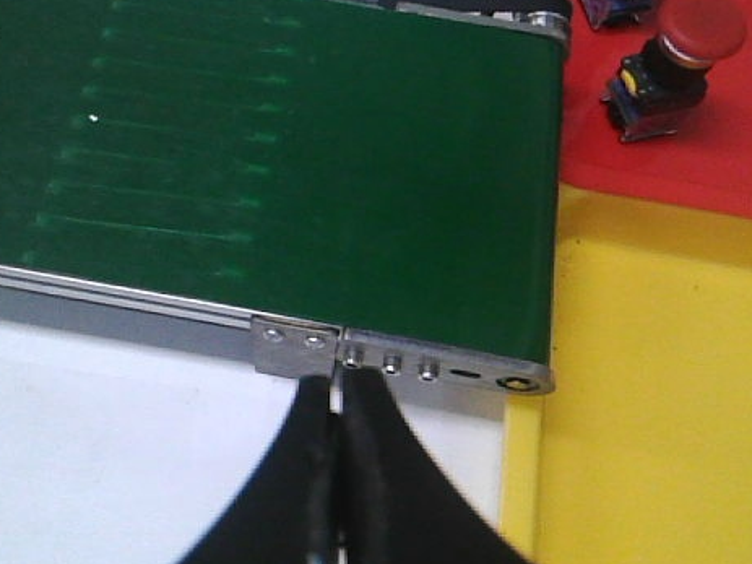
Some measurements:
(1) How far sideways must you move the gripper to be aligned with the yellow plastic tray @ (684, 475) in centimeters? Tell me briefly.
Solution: 14.4 cm to the right or so.
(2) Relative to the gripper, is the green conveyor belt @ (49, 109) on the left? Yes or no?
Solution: Yes.
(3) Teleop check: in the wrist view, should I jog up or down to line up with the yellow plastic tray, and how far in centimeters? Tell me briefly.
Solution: 15.2 cm down in the tool frame.
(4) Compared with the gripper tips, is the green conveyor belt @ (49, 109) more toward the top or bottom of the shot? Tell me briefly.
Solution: The green conveyor belt @ (49, 109) is closer to the top edge than the gripper tips.
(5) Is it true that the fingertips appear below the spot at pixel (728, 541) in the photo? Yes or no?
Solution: No.
